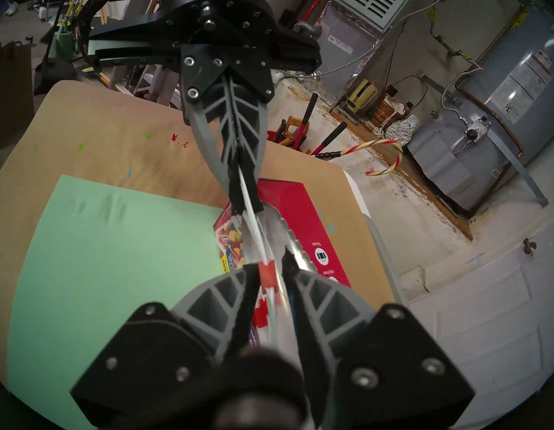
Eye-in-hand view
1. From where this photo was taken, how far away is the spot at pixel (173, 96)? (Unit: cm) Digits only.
117.7
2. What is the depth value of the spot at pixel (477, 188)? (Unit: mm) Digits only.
1157
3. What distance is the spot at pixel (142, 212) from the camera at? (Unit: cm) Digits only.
20.1
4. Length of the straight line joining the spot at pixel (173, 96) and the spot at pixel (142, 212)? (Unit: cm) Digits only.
125.6
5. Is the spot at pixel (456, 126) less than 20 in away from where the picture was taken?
No
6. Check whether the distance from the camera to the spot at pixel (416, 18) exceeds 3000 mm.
No
